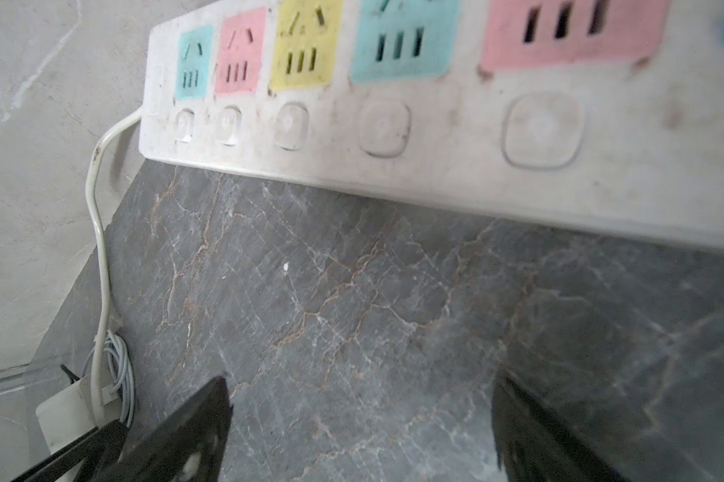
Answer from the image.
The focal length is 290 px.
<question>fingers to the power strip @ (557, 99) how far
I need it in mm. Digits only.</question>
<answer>96</answer>
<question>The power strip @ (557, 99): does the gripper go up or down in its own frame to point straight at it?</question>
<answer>up</answer>
